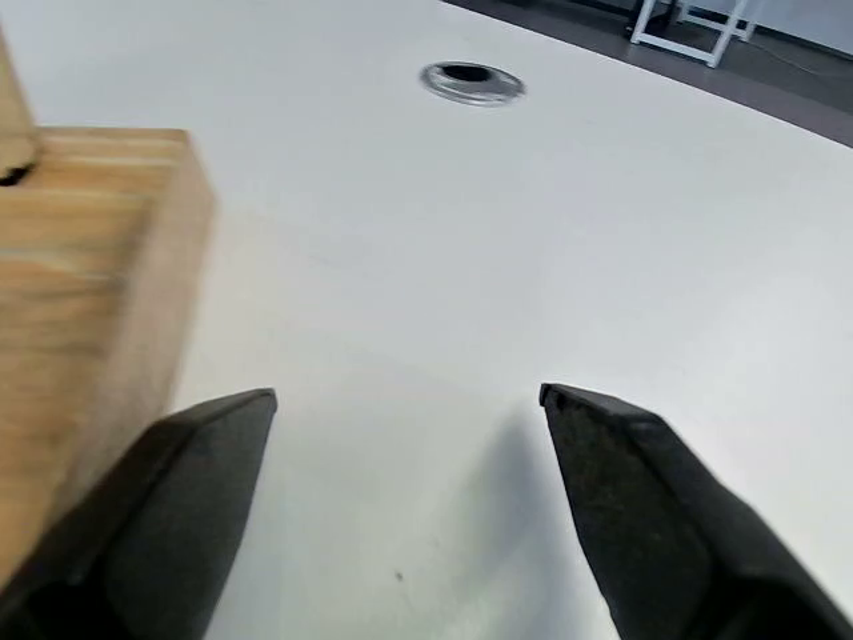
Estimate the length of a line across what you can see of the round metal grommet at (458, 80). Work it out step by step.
Actual size ≈ 6.2 cm
Endpoints: (422, 73), (521, 94)
Apparent size = √((521 − 422)² + (94 − 73)²) = 101 px
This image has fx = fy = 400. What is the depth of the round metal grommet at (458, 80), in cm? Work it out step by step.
Distance = focal length × actual size / apparent size = 400 × 6.2 / 101 = 24.6 cm
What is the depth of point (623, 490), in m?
0.068
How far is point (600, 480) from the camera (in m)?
0.076
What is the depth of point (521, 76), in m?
0.254
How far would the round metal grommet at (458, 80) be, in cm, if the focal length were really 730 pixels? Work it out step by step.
Distance = focal length × actual size / apparent size = 730 × 6.2 / 101 = 44.8 cm
